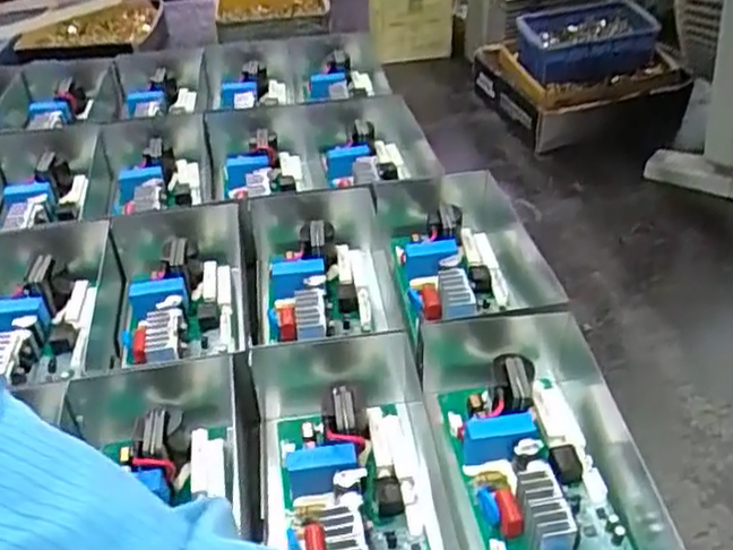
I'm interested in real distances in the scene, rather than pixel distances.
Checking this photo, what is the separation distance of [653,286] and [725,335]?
0.253 ft

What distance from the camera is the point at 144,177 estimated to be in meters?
0.725

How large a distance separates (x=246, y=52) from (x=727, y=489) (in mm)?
732

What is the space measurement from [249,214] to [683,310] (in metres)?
0.381

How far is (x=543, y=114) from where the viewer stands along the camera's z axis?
0.821 meters

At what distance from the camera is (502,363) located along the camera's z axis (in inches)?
19.31

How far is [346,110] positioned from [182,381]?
399 mm

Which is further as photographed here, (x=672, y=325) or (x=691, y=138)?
(x=691, y=138)

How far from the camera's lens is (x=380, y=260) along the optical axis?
0.667 m

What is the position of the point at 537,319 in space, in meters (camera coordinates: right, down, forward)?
(0.119, 0.031, 0.512)

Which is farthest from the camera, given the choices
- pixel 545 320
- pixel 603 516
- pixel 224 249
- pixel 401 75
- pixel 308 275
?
pixel 401 75

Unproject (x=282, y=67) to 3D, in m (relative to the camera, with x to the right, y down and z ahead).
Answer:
(-0.109, -0.268, 0.947)

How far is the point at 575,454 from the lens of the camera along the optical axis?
0.468m

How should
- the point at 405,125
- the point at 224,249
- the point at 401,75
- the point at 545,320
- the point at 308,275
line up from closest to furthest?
the point at 545,320 < the point at 308,275 < the point at 224,249 < the point at 405,125 < the point at 401,75

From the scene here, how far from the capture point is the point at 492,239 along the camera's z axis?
665 millimetres

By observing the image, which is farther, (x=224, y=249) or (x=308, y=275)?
(x=224, y=249)

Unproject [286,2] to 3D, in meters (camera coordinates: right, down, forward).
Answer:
(-0.121, -0.413, 1.116)

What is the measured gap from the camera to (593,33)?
895mm

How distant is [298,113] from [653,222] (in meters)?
0.388

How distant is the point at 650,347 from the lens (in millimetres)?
586

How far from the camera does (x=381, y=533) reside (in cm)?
42.9

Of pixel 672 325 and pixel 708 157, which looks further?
pixel 708 157

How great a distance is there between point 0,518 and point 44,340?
0.360m
